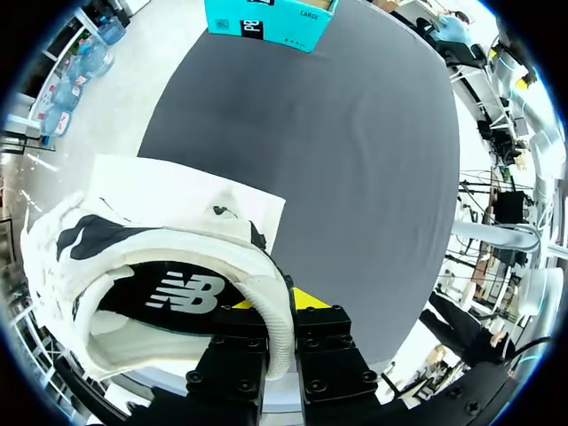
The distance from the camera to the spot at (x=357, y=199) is 16 inches.
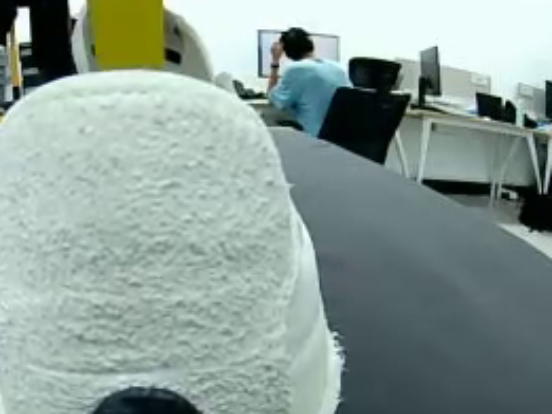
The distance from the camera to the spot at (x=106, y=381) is 3 inches.
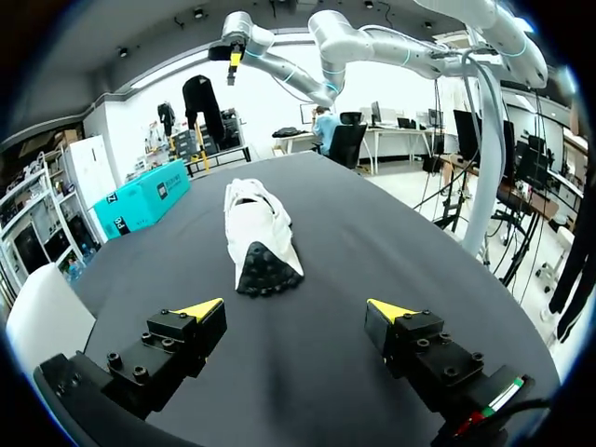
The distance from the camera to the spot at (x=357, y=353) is 6 inches.
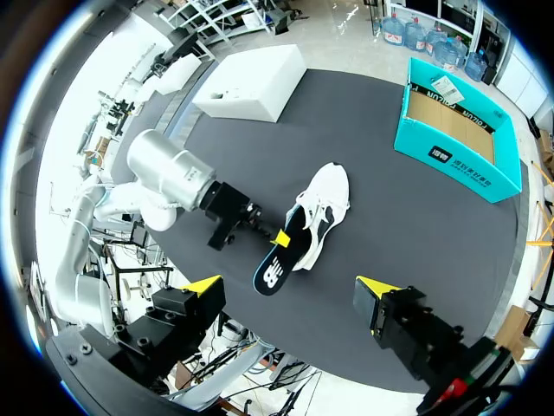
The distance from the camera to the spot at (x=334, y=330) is 16 inches.
